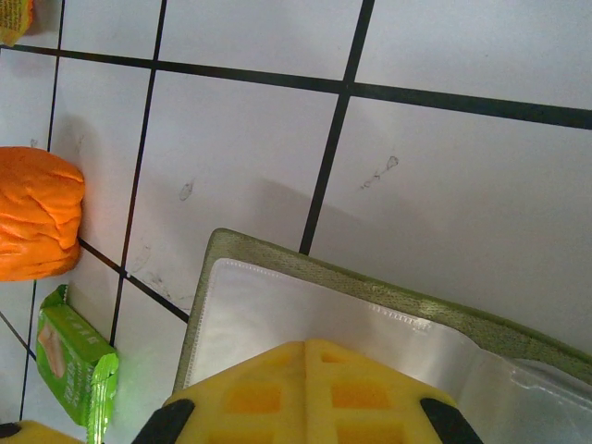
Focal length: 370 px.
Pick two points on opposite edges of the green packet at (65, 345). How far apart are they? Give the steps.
Physical size ≈ 6.9 cm
Opposite edges: (40, 309), (112, 412)
Size in pixels = √((112 - 40)² + (412 - 309)²) = 126 px
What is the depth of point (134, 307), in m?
0.177
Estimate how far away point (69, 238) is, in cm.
19.4
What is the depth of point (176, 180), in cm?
15.5
